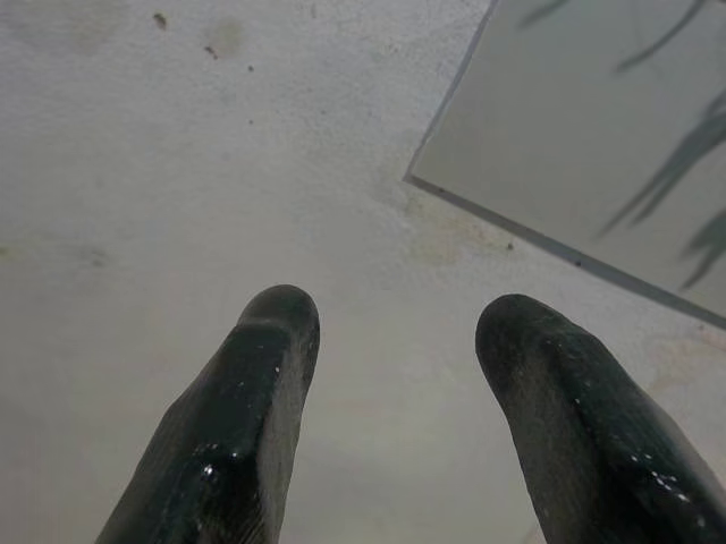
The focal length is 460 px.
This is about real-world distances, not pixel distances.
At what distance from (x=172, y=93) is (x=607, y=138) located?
28.2cm

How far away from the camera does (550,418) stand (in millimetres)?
72

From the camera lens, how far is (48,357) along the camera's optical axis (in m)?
0.401

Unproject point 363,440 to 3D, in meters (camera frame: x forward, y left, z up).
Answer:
(0.426, 0.000, -0.157)

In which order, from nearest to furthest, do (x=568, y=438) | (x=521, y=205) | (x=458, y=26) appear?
1. (x=568, y=438)
2. (x=458, y=26)
3. (x=521, y=205)

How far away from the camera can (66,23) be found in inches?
11.14

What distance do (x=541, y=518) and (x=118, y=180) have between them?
1.113 feet

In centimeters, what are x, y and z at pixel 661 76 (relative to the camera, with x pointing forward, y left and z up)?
(27.7, -18.0, 11.7)

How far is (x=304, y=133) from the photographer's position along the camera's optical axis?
307mm

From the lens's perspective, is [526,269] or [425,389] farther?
[425,389]

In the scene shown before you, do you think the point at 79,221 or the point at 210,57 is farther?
the point at 79,221

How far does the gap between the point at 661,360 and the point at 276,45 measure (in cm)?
37.3

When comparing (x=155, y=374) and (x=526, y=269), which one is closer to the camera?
(x=526, y=269)

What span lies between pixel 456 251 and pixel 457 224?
0.067 feet

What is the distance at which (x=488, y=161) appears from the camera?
12.09 inches

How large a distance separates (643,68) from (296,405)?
0.990 ft

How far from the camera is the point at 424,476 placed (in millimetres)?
443

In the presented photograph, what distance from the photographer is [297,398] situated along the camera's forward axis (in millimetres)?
82

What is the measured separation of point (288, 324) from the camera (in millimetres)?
82

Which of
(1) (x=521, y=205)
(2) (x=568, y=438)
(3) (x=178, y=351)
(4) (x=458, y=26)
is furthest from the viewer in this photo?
(3) (x=178, y=351)

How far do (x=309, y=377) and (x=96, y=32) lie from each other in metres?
0.295

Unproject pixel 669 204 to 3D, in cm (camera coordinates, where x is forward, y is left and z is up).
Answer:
(31.2, -20.8, 4.4)

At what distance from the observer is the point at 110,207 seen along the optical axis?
33.6 centimetres
